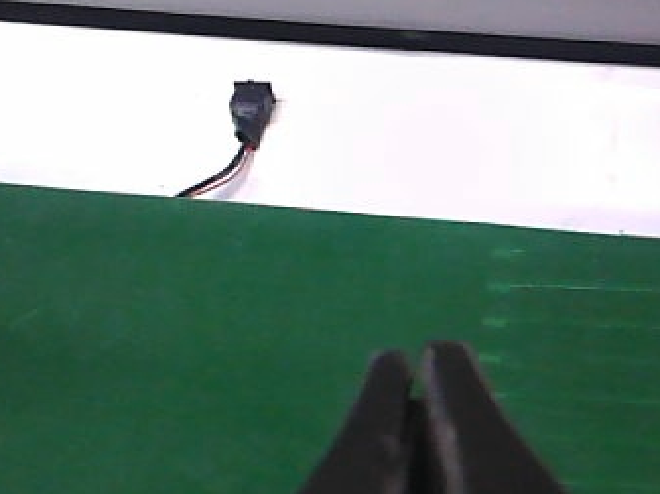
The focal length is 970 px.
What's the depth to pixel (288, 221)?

382 millimetres

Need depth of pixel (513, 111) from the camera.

502 millimetres

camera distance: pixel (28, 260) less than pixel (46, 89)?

yes

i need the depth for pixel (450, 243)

366 millimetres

